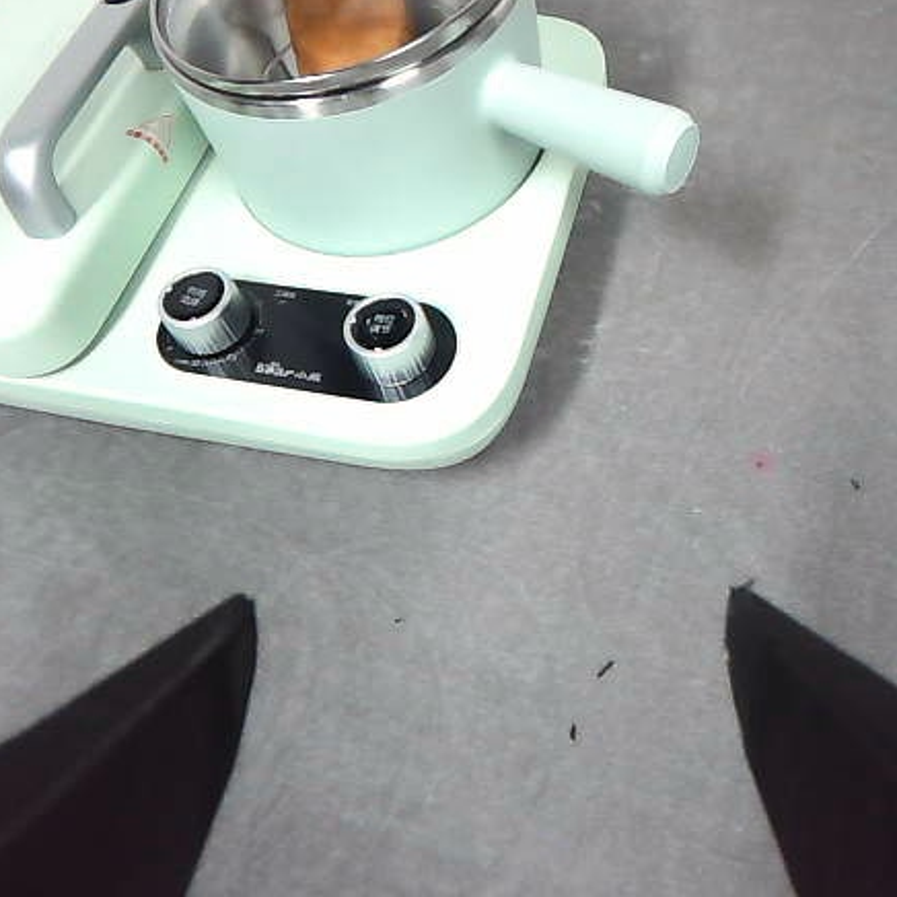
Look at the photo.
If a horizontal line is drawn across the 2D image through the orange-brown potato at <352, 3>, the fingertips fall below it.
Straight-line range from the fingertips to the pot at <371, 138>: 269 mm.
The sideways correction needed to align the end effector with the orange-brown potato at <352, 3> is 54 mm to the left.
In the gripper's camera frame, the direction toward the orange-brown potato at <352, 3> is up.
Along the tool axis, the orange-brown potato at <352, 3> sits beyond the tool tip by 297 mm.
